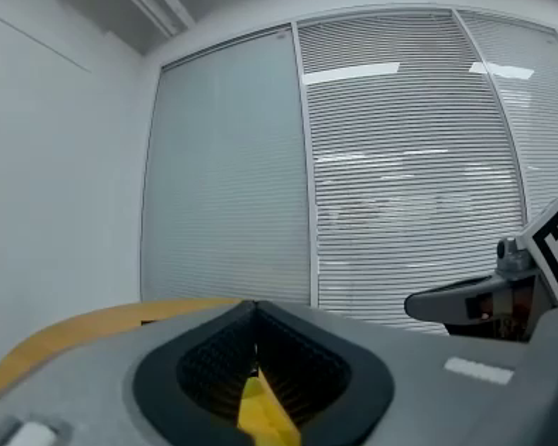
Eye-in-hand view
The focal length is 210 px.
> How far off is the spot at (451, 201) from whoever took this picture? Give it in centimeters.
approx. 83.9 centimeters
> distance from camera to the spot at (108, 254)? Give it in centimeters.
approx. 104.7 centimeters
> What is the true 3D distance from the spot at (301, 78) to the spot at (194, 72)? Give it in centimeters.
approx. 77.6 centimeters
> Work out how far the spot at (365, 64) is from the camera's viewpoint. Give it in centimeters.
approx. 91.3 centimeters
